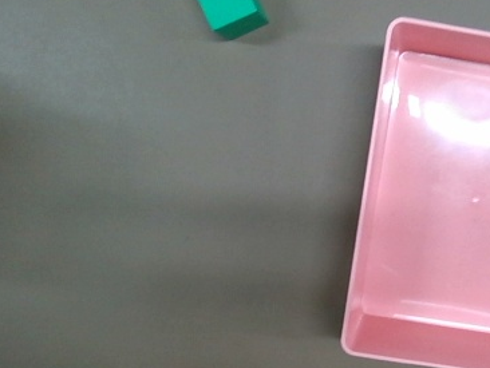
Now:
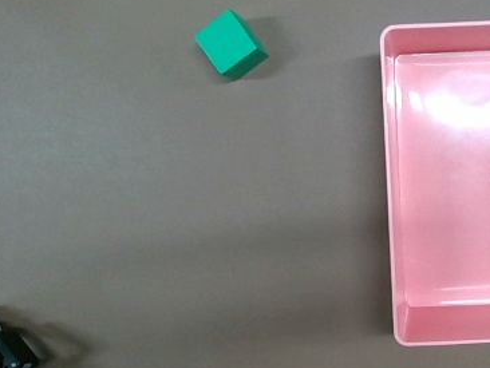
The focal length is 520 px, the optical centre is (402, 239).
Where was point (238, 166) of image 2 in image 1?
[213, 131]
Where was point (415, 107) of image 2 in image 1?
[411, 109]
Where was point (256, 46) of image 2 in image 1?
[256, 8]
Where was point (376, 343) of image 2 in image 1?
[320, 345]
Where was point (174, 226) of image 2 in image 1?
[132, 181]
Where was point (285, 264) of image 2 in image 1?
[243, 244]
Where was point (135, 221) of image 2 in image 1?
[91, 167]
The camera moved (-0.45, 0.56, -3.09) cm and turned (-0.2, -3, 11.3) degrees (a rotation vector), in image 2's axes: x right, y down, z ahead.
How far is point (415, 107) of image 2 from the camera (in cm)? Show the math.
Same point in image 1: (411, 109)
Lens distortion: small
Without the rotation = (411, 109) rotated by (0.2, 3, -11.3) degrees = (412, 105)
Shift in x = 412 - 415 = -3 px, too small to triangulate
Estimated depth ≈ 59.5 cm
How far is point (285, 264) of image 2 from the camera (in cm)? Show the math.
Same point in image 1: (243, 244)
Lens distortion: small
Without the rotation = (243, 244) rotated by (0.2, 3, -11.3) degrees = (276, 270)
Shift in x = 276 - 285 = -9 px, too small to triangulate
Estimated depth ≈ 63.2 cm
